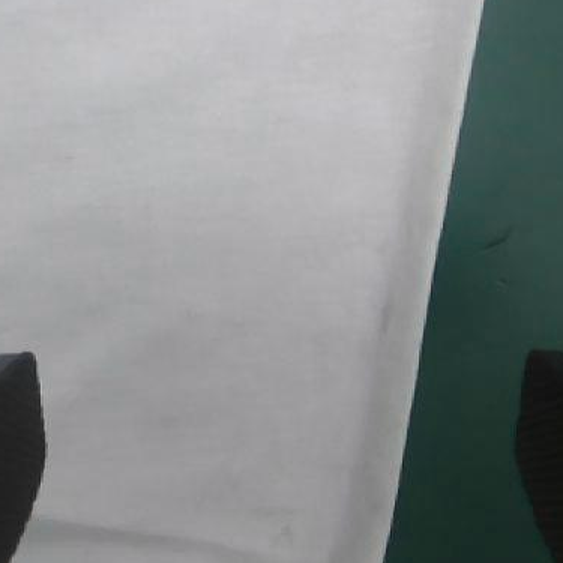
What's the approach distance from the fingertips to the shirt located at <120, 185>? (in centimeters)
The forward distance from the fingertips along the gripper's pointing direction to the shirt located at <120, 185> is 7.7 centimeters.
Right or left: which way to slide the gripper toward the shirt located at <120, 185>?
The lateral correction needed for the shirt located at <120, 185> is to the left.
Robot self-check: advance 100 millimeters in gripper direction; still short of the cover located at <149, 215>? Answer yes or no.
no
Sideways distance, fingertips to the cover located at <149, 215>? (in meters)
Compared with the fingertips, the cover located at <149, 215> sits off to the side by 0.032 meters to the left.
